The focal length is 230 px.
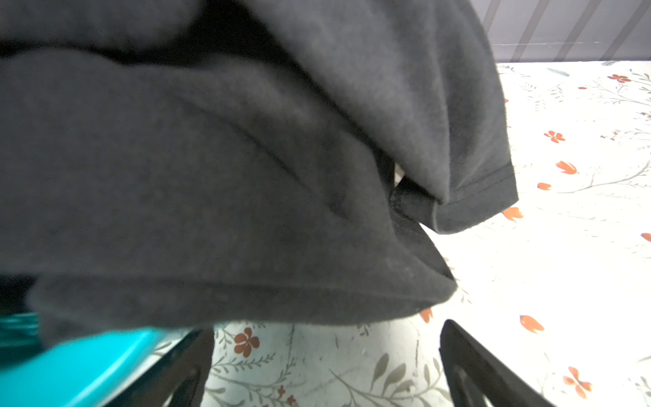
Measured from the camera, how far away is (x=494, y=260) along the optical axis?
0.151 metres

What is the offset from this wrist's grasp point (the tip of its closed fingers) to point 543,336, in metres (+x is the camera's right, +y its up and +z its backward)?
(0.120, -0.017, -0.031)

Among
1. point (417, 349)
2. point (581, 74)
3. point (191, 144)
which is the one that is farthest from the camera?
point (581, 74)

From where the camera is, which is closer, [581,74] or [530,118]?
[530,118]

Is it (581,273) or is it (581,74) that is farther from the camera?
(581,74)

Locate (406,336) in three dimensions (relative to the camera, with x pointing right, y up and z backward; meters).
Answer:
(0.046, -0.071, -0.130)

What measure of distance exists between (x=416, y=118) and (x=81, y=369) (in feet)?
0.283

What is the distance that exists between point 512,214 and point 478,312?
81 mm

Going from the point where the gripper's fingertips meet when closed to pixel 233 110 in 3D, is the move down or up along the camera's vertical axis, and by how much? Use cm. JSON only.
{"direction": "up", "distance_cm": 7.1}

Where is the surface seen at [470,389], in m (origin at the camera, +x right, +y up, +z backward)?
(0.051, -0.061, -0.081)

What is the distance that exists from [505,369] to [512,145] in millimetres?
210

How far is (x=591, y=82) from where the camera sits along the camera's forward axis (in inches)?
10.17

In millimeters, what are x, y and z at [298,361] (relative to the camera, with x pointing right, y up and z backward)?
(-16, -82, -127)

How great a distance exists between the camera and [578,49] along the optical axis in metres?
0.316

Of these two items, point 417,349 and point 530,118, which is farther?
point 530,118

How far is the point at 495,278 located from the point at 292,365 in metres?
0.133

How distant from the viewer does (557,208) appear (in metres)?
0.170

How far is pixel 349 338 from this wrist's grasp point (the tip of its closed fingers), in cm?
4.6

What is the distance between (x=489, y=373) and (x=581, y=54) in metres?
0.467

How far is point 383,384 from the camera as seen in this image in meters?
0.118

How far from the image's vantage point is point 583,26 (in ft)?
0.979

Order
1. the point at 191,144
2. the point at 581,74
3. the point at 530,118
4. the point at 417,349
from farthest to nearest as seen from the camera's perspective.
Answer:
the point at 581,74 > the point at 530,118 > the point at 417,349 > the point at 191,144

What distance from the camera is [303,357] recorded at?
0.421 feet

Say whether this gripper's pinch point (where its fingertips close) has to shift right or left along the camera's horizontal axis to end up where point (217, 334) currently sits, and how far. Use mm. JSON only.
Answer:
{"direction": "left", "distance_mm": 65}

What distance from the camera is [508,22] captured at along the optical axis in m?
0.307

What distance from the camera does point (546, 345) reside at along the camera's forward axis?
0.123 meters
